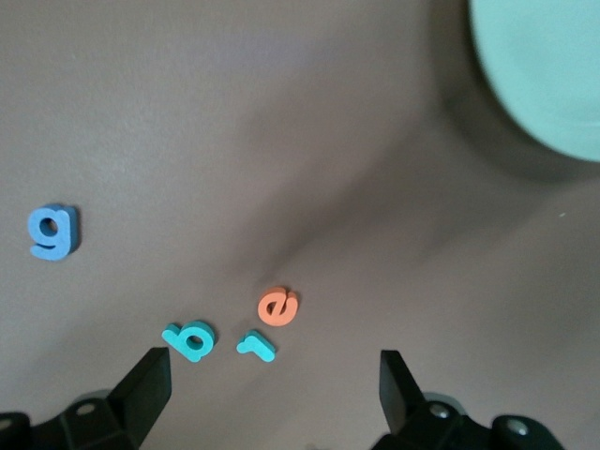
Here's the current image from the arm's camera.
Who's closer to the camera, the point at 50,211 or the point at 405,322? The point at 50,211.
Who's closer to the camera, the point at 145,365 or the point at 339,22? The point at 145,365.
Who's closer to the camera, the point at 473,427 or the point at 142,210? The point at 473,427.
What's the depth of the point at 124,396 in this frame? 4.5 inches.
